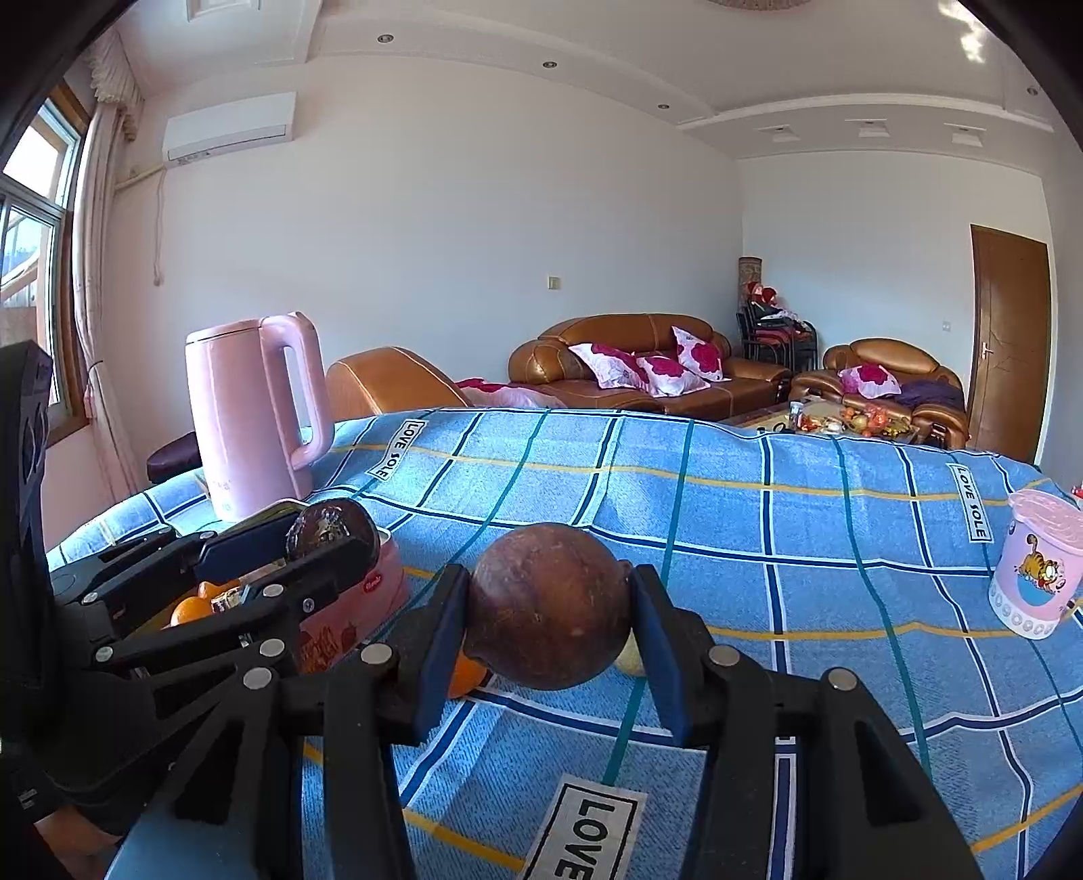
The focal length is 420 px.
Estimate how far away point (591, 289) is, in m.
2.858
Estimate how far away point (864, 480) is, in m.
0.296
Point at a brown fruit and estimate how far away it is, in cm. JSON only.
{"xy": [550, 606], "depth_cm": 9.7}
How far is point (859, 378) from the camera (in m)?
2.460
